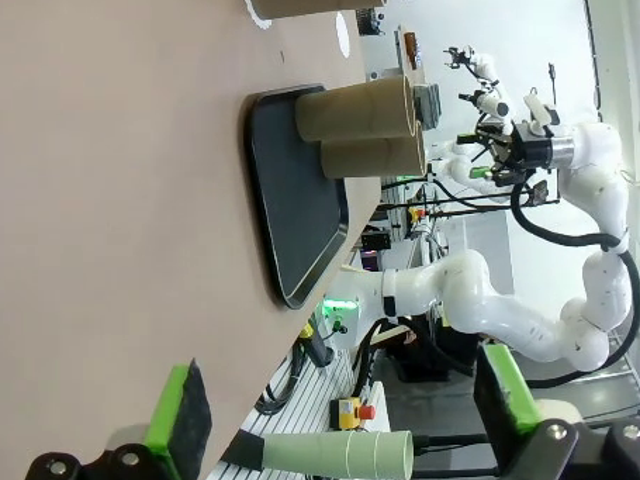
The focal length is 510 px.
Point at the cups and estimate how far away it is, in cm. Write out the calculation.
Pixel: (353, 107)
Edge pixels: (296, 116), (412, 105)
Size in the image = √((412 − 296)² + (116 − 105)²) = 117 px
Real size ≈ 16.1 cm
Distance = focal length × real size ÷ size in the image = 510 × 16.1 ÷ 117 = 70.2 cm
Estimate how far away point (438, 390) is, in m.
4.160
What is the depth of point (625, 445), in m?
0.081
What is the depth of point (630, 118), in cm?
377.5
